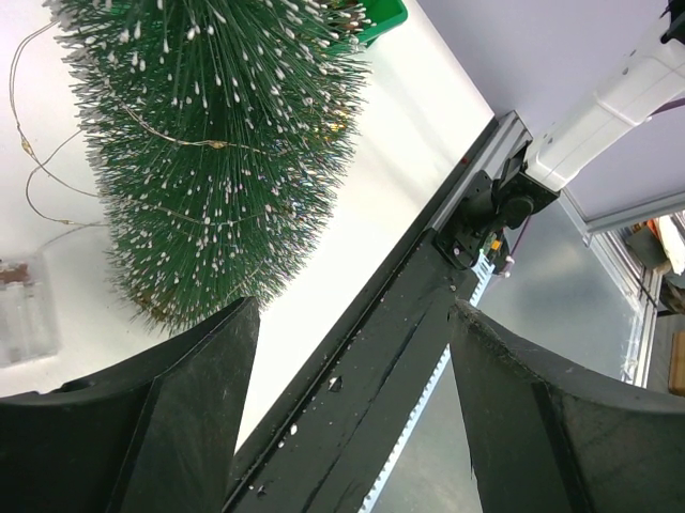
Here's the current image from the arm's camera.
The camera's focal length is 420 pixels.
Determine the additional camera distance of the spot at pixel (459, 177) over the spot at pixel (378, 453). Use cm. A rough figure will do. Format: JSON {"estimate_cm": 22}
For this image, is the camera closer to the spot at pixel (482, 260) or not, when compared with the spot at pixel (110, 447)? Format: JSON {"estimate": false}
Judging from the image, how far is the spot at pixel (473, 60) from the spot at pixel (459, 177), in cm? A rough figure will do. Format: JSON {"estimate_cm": 28}
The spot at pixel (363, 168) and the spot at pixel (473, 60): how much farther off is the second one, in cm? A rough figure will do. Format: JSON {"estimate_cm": 24}
